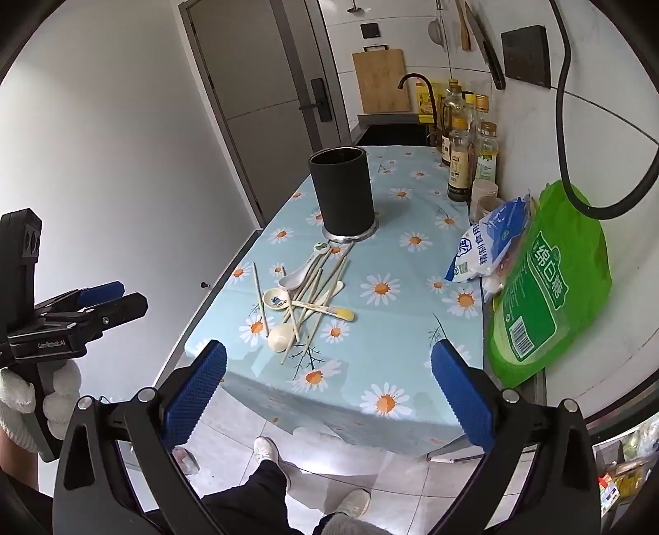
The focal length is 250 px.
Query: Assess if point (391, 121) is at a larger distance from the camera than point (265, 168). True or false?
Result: false
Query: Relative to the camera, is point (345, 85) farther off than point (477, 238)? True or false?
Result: true
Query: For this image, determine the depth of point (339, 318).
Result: around 374 mm
